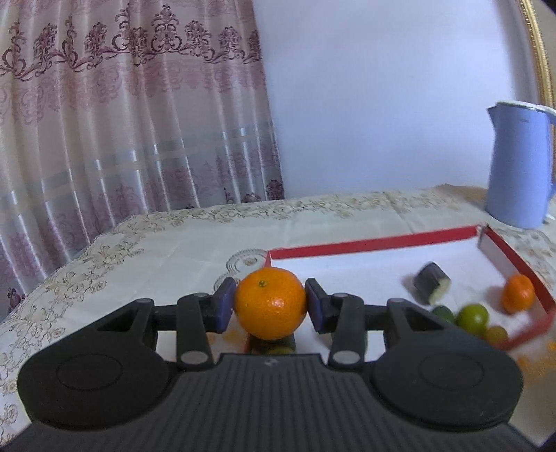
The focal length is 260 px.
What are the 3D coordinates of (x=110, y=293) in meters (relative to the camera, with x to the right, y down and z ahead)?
(-0.248, 0.112, 0.334)

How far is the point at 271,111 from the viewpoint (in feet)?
4.00

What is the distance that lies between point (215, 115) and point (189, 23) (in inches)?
16.98

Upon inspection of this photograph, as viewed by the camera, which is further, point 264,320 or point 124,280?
point 124,280

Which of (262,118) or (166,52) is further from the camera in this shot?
(262,118)

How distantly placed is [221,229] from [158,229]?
16.2 cm

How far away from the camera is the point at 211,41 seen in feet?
3.13

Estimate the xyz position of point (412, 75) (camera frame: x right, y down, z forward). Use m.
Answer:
(0.557, -0.570, 0.796)

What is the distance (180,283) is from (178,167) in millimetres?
665

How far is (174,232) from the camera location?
52.1 centimetres

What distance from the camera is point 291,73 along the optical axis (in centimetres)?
107.6

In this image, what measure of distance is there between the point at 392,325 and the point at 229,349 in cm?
19.4

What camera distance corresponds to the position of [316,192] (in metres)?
1.27

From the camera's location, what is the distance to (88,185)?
672 mm

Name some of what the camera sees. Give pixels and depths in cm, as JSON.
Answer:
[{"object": "red tray", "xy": [375, 242], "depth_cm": 31.4}, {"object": "mandarin", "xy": [270, 303], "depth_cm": 11.9}]

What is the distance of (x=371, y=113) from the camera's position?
96.6 cm

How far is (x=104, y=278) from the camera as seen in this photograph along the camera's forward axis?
37.2cm

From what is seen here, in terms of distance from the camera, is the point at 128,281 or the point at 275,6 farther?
the point at 275,6
